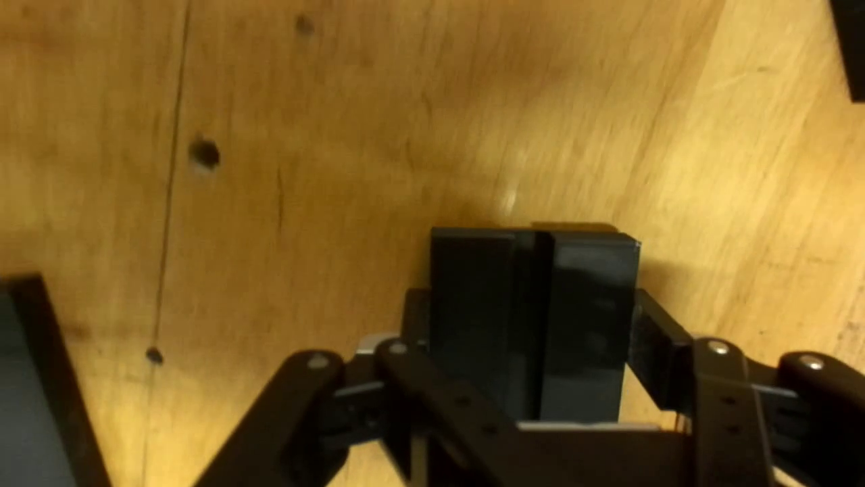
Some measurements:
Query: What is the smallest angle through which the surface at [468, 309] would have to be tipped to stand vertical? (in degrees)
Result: 87
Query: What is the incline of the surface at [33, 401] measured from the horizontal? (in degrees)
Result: 2
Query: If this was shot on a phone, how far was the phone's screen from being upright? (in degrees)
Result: 76
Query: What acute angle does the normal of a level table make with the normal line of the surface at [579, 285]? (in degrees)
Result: 4
